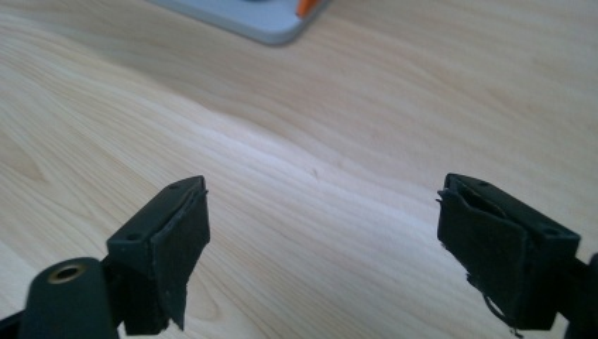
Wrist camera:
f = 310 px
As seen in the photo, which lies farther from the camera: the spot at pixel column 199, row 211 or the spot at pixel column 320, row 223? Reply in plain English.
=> Probably the spot at pixel column 320, row 223.
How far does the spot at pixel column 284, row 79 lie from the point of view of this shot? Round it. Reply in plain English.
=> Approximately 0.25 meters.
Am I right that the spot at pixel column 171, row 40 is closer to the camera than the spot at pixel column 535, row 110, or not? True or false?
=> False.
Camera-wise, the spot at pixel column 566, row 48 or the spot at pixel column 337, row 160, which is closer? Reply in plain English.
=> The spot at pixel column 337, row 160 is closer to the camera.
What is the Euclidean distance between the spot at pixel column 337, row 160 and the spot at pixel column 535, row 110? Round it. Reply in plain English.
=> About 0.16 meters.
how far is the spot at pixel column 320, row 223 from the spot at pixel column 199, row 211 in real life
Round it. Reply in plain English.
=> About 0.11 meters apart.
